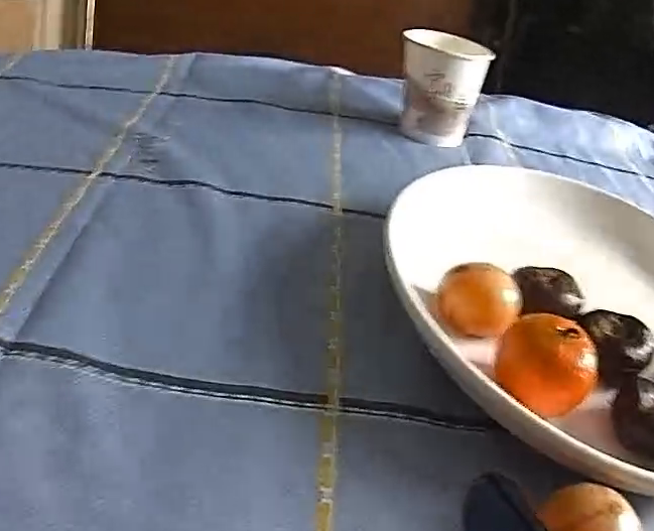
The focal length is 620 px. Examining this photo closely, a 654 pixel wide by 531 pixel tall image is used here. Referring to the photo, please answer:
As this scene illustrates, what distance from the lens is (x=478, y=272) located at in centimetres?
28.8

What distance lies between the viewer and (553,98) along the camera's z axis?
1246 mm

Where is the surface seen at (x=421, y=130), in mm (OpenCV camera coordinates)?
(81, -111, 504)

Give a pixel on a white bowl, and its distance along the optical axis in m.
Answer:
(431, 207), 0.348 m

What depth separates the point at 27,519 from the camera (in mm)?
181

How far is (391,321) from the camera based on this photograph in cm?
30.4

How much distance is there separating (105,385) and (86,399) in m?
0.011

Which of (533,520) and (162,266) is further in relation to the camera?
(162,266)

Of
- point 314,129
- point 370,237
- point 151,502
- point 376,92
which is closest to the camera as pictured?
point 151,502

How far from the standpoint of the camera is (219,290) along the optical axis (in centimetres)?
30.1

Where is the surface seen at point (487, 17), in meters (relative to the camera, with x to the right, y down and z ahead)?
(0.360, -0.528, 1.233)

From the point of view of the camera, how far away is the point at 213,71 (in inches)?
22.18

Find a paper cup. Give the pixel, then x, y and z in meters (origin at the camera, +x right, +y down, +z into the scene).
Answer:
(443, 86), at (0.096, -0.142, 0.475)

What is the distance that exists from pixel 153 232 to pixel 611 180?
0.415 m

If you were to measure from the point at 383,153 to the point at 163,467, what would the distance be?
1.064 ft

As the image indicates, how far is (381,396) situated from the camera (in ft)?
0.857

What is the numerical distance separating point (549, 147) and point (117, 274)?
42.8 centimetres

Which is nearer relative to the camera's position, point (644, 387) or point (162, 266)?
point (644, 387)

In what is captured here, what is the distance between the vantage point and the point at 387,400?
0.260 m
